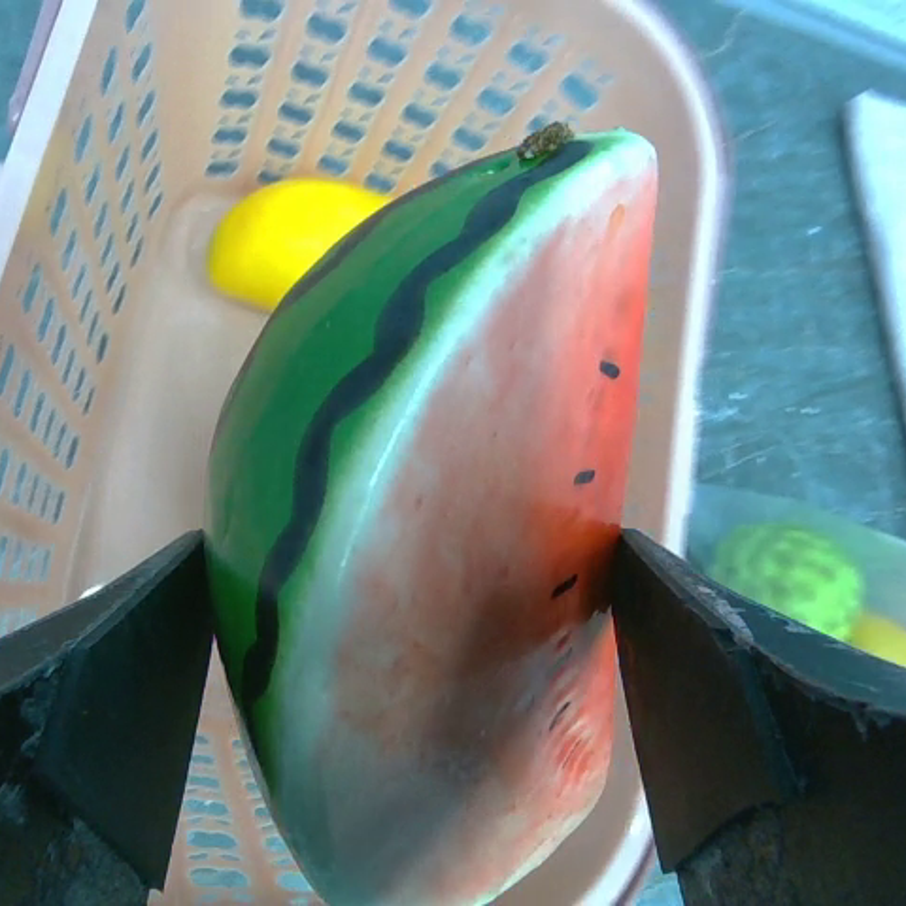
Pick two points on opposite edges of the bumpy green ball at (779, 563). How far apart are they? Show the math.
Physical span: about 7.5 cm
Endpoints: (726, 539), (861, 602)
Apparent span = sqrt((861 - 726)^2 + (602 - 539)^2) = 149 px
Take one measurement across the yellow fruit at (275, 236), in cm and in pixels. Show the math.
Physical span: about 6.9 cm
Endpoints: (218, 290), (334, 182)
Apparent span = sqrt((334 - 218)^2 + (290 - 182)^2) = 158 px
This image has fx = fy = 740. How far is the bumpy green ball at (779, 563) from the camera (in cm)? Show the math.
Distance from the camera = focal length * physical span / apparent span = 740 * 7.5 / 149 = 37.2 cm
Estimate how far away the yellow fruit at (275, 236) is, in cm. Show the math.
Distance from the camera = focal length * physical span / apparent span = 740 * 6.9 / 158 = 32.3 cm
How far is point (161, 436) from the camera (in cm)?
31.9
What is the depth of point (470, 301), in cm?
8.9
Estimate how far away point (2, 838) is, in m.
0.070
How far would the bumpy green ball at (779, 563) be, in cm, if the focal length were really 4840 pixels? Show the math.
Distance from the camera = focal length * physical span / apparent span = 4840 * 7.5 / 149 = 243.6 cm
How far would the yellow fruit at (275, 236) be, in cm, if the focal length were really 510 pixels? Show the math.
Distance from the camera = focal length * physical span / apparent span = 510 * 6.9 / 158 = 22.3 cm
